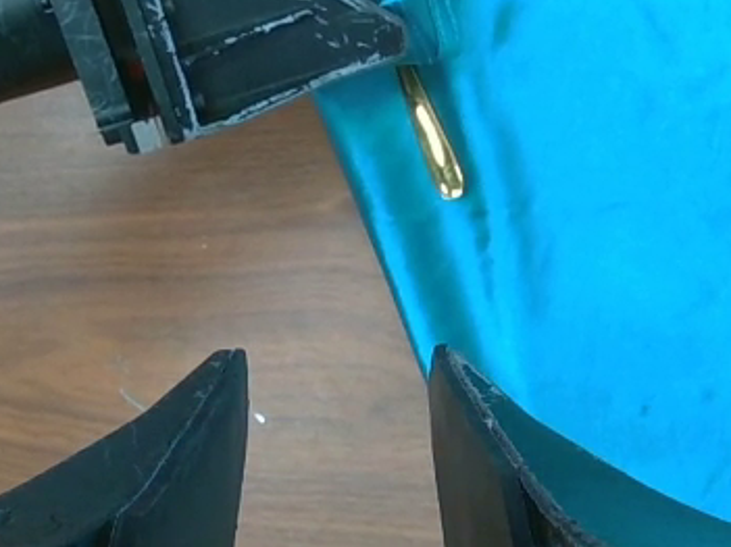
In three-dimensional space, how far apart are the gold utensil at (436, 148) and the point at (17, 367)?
Best guess: 22.2 cm.
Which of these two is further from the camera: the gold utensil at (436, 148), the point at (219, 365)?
The gold utensil at (436, 148) is deeper.
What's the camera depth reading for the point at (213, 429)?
It's about 11.1 cm away.
